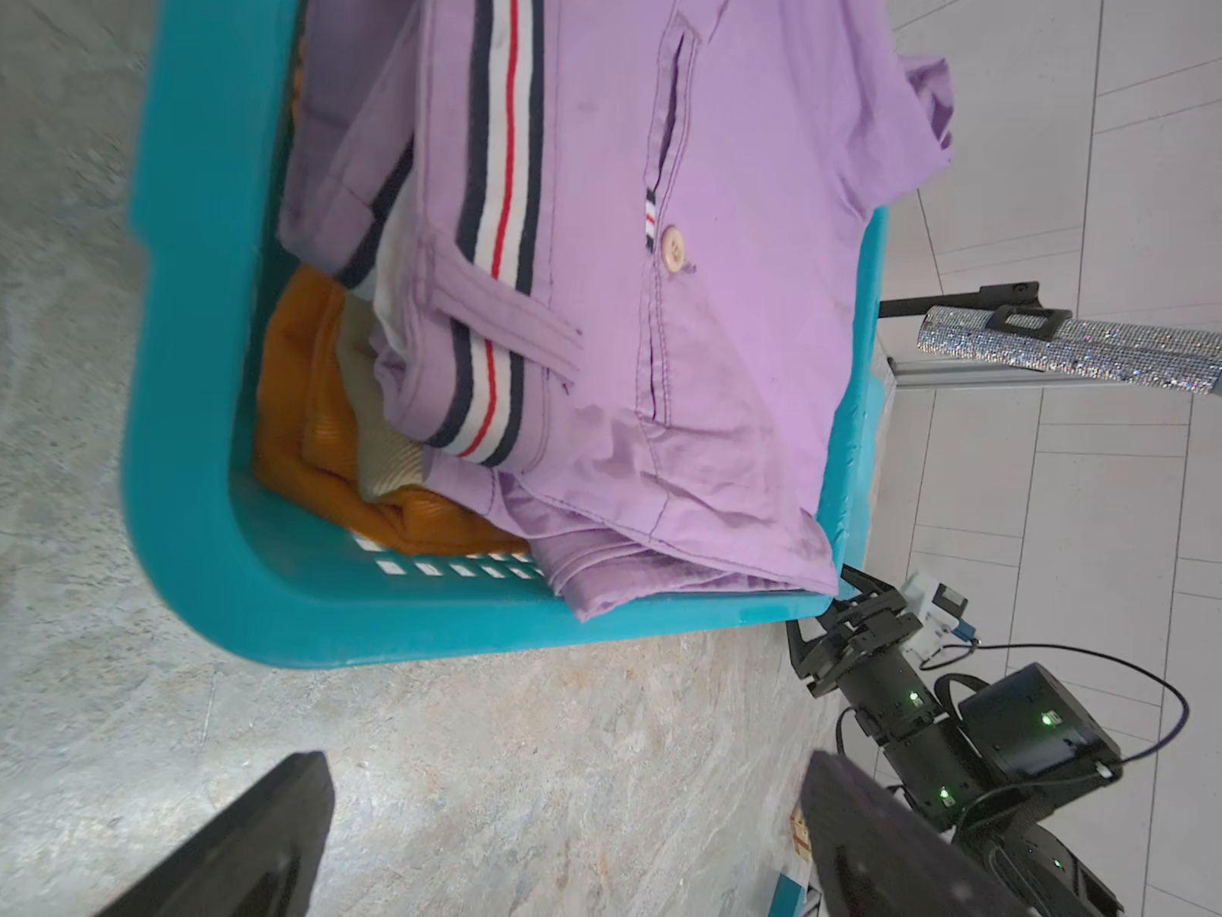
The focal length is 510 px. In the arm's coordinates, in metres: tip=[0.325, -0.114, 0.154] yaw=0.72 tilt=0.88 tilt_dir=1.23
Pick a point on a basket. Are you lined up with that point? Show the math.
Basket: pixel (277, 584)
Going straight down, the gripper lands at: (302, 586)
Error right in the image ≈ -0.040 m
Error up in the image ≈ 0.032 m
Image right, in the arm's axes = (cos(yaw), sin(yaw)) = (cos(0.72), sin(0.72)) = (0.752, 0.659)
Image up, in the arm's axes = (-sin(yaw), cos(yaw)) = (-0.659, 0.752)
Move = error right · image right + error up · image up = -0.040 · (0.752, 0.659) + 0.032 · (-0.659, 0.752) = (-0.051, -0.002) m
New position = tip + move = (0.325, -0.114) + (-0.051, -0.002) = (0.274, -0.116) m
Length of the move = √((-0.051)² + (-0.002)²) = 0.051 m
Lined up (within 0.02 m)? 0.051 ≥ 0.02, so no
